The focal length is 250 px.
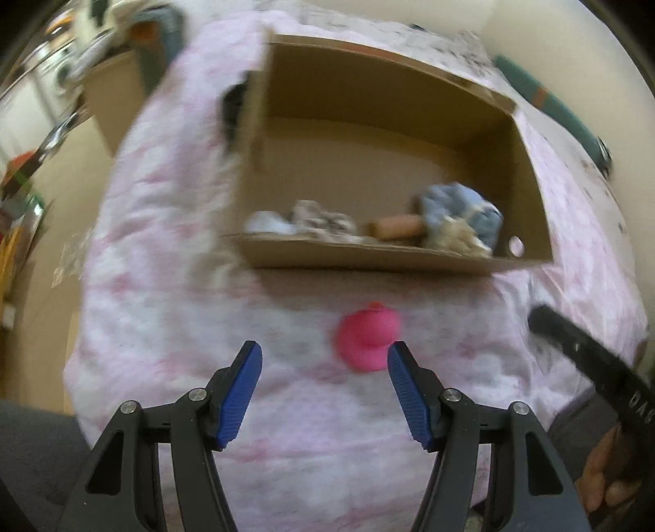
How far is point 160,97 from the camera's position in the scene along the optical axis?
25.9 cm

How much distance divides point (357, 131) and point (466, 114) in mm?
135

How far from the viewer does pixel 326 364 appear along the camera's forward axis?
183mm

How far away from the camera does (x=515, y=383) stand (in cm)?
19.5

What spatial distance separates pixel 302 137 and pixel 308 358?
22.3 cm

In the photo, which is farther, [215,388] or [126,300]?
[126,300]

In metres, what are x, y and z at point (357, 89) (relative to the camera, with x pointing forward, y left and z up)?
(0.201, -0.034, 0.191)

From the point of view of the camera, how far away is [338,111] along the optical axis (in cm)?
23.6

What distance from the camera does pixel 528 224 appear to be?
20.2cm

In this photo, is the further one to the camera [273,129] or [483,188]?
[483,188]

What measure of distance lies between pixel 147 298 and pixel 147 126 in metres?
0.272

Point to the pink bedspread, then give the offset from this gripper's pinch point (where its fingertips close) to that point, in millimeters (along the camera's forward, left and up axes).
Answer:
[163,310], offset (42, 130, 9)

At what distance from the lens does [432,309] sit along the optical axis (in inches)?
8.34

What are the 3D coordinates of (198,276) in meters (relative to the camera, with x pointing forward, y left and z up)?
(0.186, 0.102, 0.002)

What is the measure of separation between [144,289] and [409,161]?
1.014 ft

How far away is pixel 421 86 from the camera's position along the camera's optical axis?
187mm

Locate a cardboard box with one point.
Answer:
(368, 255)

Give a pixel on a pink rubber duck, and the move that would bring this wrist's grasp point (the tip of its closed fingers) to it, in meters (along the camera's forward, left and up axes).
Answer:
[367, 340], offset (0.042, -0.030, -0.009)

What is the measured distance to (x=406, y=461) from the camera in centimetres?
15.1

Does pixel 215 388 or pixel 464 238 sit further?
pixel 464 238
